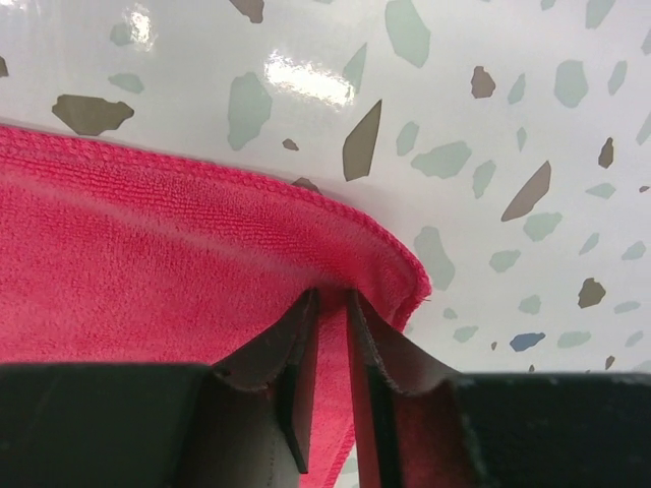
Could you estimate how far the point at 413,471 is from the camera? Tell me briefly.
Depth: 4 cm.
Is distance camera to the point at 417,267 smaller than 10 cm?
no
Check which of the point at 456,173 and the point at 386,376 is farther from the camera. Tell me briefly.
The point at 456,173 is more distant.
